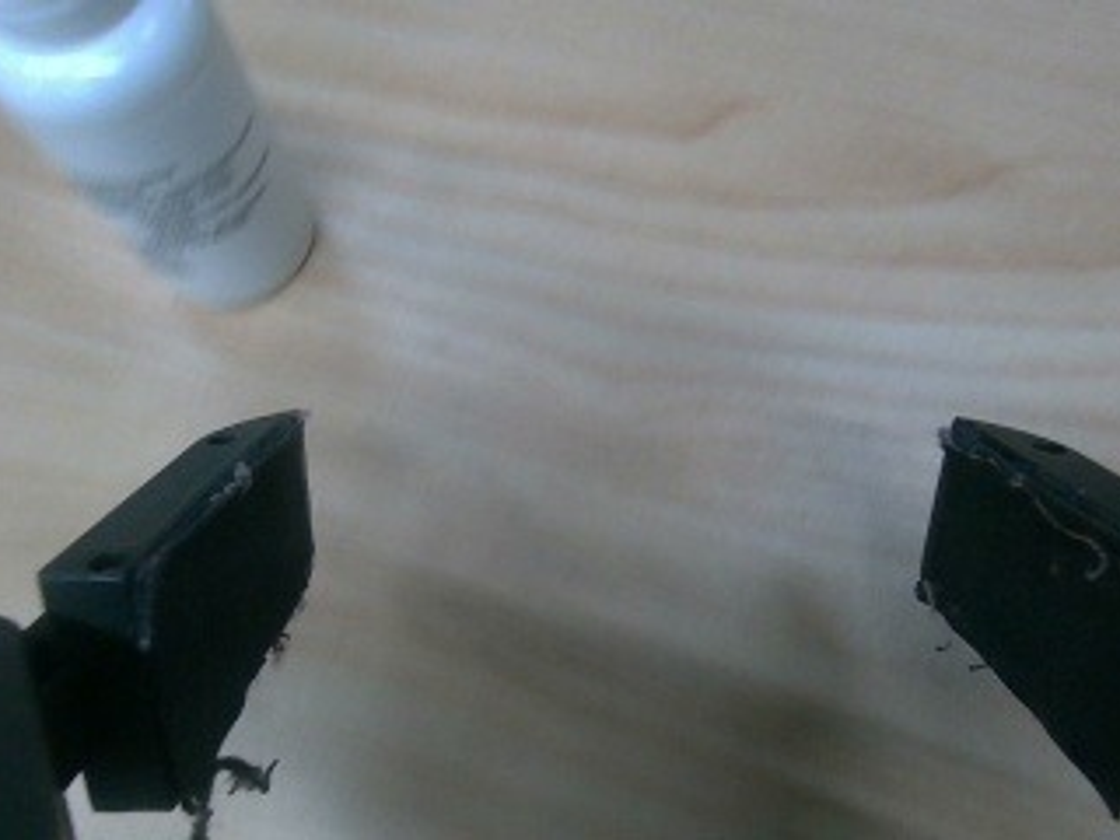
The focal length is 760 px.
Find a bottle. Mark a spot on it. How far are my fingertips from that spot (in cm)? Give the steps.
Where the fingertips would meet: pixel (601, 463), depth: about 11.2 cm
Bottle: pixel (152, 141), depth: about 10.3 cm
Forward = object depth - fingertip depth = 10.3 - 11.2 = -0.9 cm
Right of the fingertips: about -6.2 cm
Down from the fingertips: about -4.4 cm
Straight-line distance = sqrt(forward^2 + right^2 + down^2) = sqrt((-0.9)^2 + (-6.2)^2 + (-4.4)^2) = 7.7 cm
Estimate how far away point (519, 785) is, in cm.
11.1
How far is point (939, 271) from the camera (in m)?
0.140
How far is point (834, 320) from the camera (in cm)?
13.7
